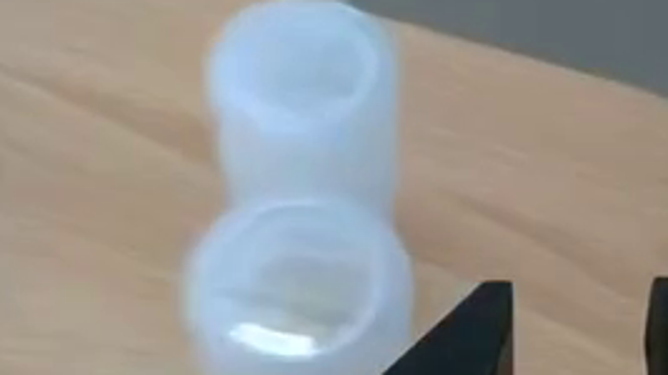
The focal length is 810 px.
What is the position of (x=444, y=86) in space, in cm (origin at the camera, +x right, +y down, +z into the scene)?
(3.0, -2.7, 21.2)

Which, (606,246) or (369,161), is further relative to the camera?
(606,246)

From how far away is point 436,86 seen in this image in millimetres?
212

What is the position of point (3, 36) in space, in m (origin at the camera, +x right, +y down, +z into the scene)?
(-0.080, -0.038, 0.221)

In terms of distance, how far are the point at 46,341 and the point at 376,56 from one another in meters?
0.092

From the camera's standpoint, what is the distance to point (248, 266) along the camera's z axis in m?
0.146

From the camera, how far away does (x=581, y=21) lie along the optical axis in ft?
5.125

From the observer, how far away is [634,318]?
0.580 ft

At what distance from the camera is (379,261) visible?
0.480ft

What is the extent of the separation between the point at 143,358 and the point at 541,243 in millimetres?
89

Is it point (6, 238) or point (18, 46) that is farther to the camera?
point (18, 46)

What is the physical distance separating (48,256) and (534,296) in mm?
105

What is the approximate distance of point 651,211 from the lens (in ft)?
0.624

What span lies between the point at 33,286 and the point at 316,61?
0.085m

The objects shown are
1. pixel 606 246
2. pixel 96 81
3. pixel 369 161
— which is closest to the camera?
pixel 369 161

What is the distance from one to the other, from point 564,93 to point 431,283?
0.218 feet

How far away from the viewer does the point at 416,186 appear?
7.72 inches

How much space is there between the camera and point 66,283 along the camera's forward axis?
0.185m

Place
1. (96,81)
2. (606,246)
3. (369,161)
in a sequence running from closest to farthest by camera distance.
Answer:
(369,161) < (606,246) < (96,81)

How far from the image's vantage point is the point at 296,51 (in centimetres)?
13.9

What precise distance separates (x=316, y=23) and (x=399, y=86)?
72 mm

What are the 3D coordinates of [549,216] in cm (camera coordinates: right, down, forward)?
(5.2, 0.7, 19.1)
